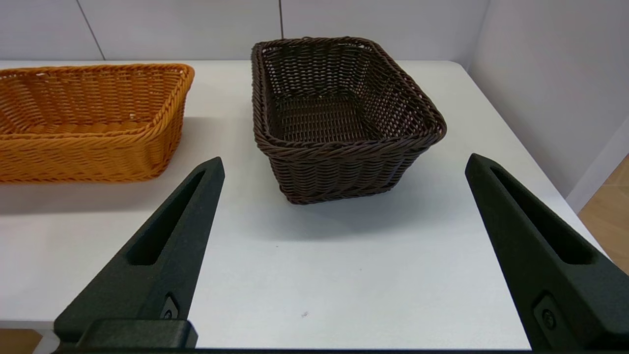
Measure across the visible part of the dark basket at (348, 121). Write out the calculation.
Physical span ≈ 19.1 cm
Opposite edges: (254, 124), (439, 112)
Apparent span = sqrt((439 - 254)^2 + (124 - 112)^2) = 185 px
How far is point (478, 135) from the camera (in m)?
0.465
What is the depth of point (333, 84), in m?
0.529
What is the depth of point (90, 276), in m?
0.295
